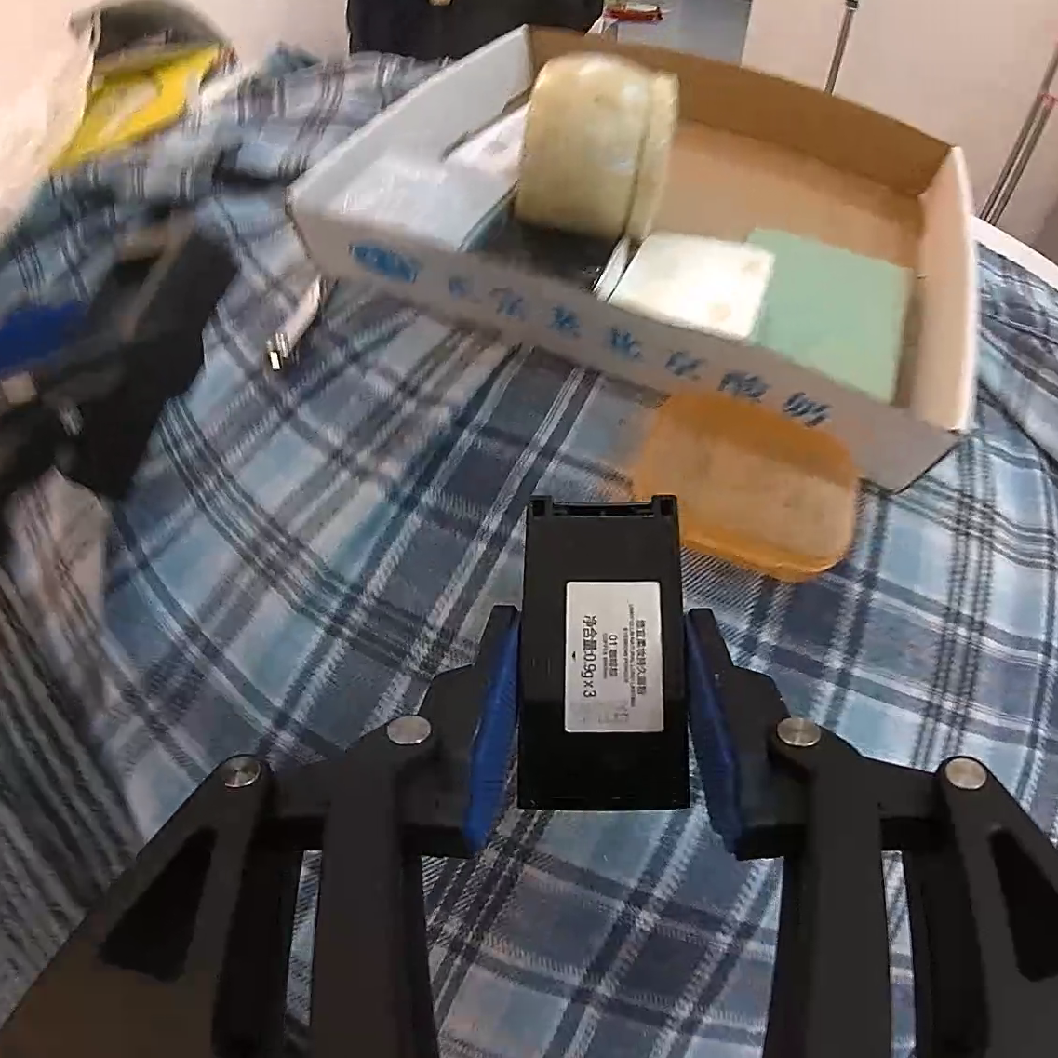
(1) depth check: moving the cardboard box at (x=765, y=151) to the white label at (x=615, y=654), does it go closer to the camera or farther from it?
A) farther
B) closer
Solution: B) closer
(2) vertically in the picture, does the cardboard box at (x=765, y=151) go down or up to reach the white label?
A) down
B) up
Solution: A) down
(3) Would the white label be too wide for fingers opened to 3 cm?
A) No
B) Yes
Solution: A) No
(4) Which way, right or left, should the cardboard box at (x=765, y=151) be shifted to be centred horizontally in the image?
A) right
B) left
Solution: B) left
